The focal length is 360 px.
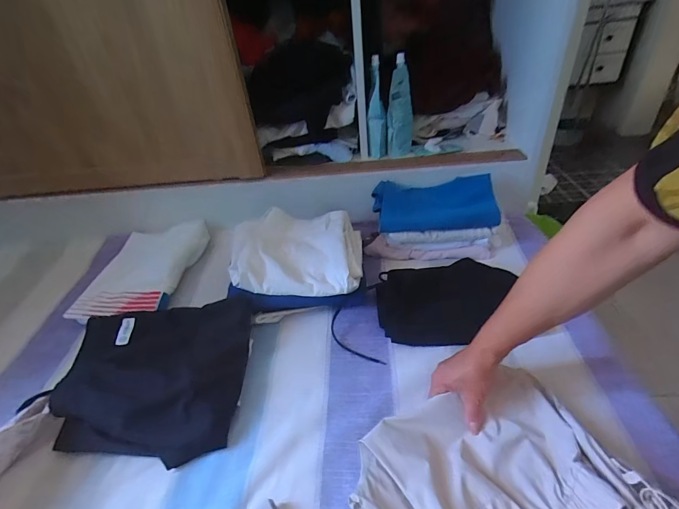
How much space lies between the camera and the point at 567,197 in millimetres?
1685

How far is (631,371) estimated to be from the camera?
0.530m

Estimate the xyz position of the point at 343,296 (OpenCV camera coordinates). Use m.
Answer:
(0.007, 0.077, 0.651)

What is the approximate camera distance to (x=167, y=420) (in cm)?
50.4

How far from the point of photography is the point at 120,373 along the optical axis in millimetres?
554

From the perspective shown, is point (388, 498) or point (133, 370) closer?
point (388, 498)

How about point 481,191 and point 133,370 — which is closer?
point 133,370

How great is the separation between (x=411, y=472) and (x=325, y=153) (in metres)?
0.690

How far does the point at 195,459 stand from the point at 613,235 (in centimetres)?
58.1

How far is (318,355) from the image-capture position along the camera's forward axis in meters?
0.625

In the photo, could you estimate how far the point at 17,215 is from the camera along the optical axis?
2.762 feet

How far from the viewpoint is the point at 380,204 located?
773 mm

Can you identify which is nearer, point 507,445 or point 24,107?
point 507,445

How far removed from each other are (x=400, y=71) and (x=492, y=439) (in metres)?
0.697

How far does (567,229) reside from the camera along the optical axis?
0.359 metres

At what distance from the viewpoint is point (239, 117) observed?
0.781 m

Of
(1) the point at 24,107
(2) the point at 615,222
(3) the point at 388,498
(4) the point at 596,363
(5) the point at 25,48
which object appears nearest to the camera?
(2) the point at 615,222

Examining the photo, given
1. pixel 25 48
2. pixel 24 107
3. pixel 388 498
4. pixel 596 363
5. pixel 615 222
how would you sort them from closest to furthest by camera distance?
pixel 615 222, pixel 388 498, pixel 596 363, pixel 25 48, pixel 24 107

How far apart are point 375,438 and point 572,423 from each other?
0.819 ft

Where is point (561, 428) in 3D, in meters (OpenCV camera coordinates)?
(0.282, 0.221, 0.455)

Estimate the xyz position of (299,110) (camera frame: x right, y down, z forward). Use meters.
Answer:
(-0.113, -0.404, 1.003)

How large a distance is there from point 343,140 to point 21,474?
83.2cm

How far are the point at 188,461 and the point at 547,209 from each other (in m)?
1.692
